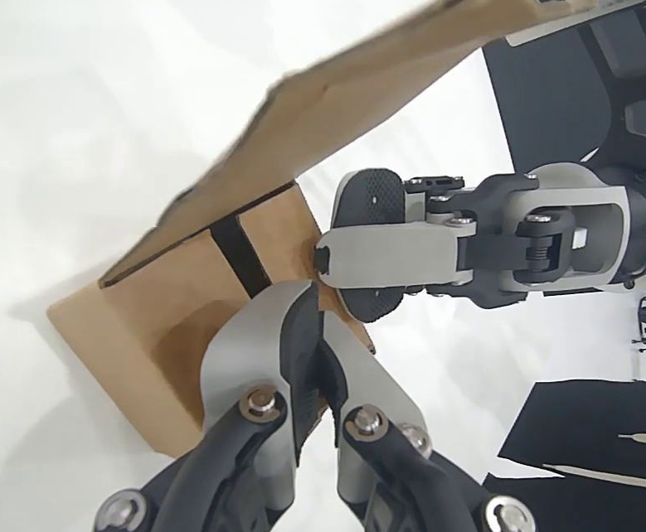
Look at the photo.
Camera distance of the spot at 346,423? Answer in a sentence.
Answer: From the lens, the spot at 346,423 is about 0.081 m away.
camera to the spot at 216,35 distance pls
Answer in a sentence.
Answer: Looking through the camera, the spot at 216,35 is about 0.243 m away.
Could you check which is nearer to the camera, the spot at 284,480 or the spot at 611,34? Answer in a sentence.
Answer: Looking at the spot at 284,480 and the spot at 611,34, what sits nearer the lens is the spot at 284,480.
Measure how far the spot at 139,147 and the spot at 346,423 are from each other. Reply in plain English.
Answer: Straight-line distance, the spot at 139,147 to the spot at 346,423: 0.177 m.
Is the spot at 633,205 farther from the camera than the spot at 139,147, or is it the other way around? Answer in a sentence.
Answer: When the spot at 633,205 and the spot at 139,147 are compared by camera distance, the farther is the spot at 139,147.
